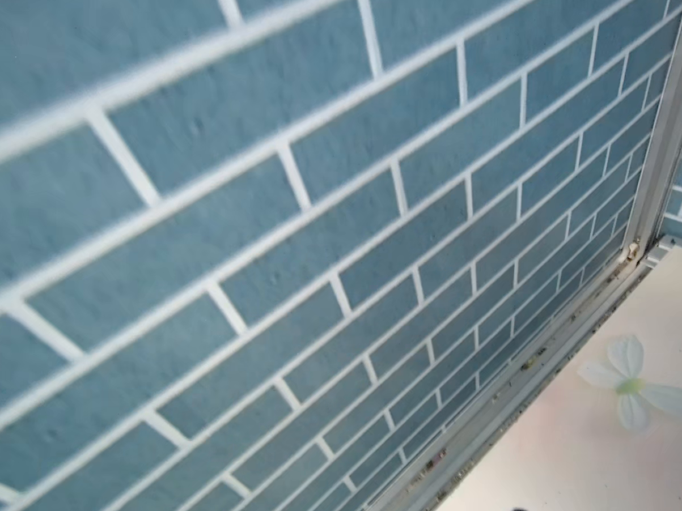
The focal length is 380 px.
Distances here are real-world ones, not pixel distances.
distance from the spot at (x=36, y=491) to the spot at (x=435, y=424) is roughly 35.2 cm
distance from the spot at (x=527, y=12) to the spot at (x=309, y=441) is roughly 33.0 cm
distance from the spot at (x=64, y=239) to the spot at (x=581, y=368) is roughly 46.5 cm
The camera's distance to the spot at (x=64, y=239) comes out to 16.3 cm.
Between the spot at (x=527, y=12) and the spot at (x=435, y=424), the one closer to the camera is the spot at (x=527, y=12).
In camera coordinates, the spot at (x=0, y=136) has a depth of 14.4 cm.
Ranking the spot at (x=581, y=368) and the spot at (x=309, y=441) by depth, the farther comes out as the spot at (x=581, y=368).
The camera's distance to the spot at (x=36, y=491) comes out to 19.0 cm.
